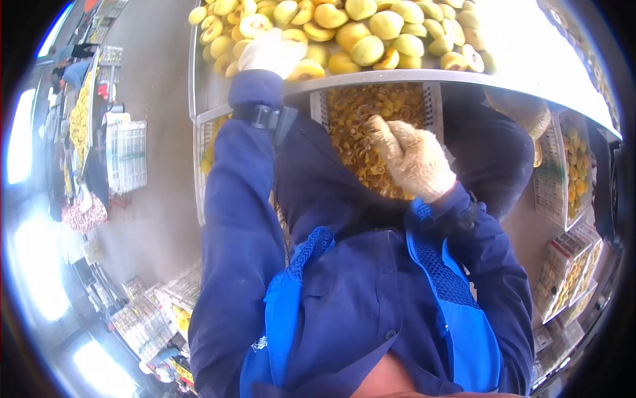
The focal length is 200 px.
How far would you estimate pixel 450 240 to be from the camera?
0.278m

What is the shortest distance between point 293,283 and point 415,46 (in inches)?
17.35

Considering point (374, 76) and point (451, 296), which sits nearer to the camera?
point (451, 296)

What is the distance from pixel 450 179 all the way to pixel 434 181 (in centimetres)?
3.4

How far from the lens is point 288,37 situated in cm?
32.7

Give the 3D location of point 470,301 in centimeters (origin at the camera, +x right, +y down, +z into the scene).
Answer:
(19.7, 13.5, 18.0)

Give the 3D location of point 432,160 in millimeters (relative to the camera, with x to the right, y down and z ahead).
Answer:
(155, -48, 240)

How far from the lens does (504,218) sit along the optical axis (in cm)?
27.5

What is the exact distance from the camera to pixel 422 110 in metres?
0.556

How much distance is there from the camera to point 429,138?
0.823 ft

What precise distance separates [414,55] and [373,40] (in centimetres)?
8.2

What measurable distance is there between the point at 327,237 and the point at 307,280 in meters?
0.136

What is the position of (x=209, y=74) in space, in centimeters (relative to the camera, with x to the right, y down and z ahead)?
(-29.6, -33.0, 42.9)

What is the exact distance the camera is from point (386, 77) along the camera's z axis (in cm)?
30.3

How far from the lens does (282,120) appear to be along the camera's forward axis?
0.317 meters

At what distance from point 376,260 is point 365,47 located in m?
0.354

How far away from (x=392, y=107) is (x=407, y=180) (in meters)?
0.406

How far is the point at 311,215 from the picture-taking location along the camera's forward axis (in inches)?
16.19

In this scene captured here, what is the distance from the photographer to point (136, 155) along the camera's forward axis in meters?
1.054
